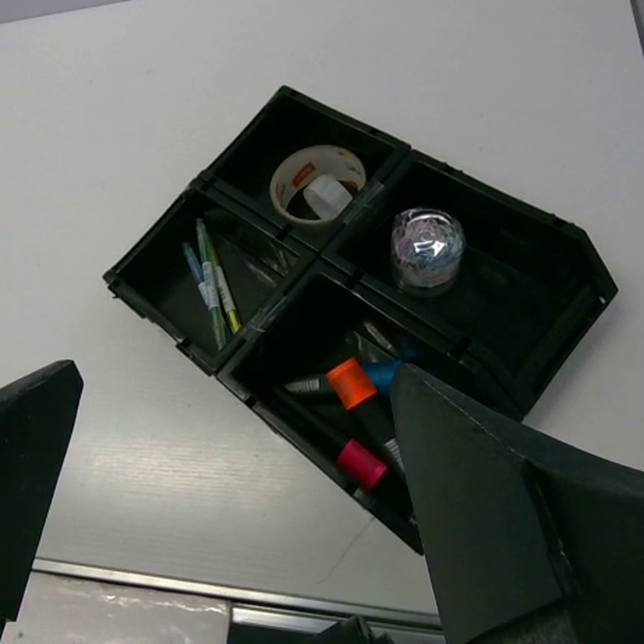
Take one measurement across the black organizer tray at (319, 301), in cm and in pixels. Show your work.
True size ≈ 34.5 cm
Edges: (221, 155), (524, 412)
Size in pixels = √((524 - 221)² + (412 - 155)²) = 397 px
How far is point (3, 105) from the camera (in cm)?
71.9
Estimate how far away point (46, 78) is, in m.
0.720
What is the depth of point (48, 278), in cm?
57.7
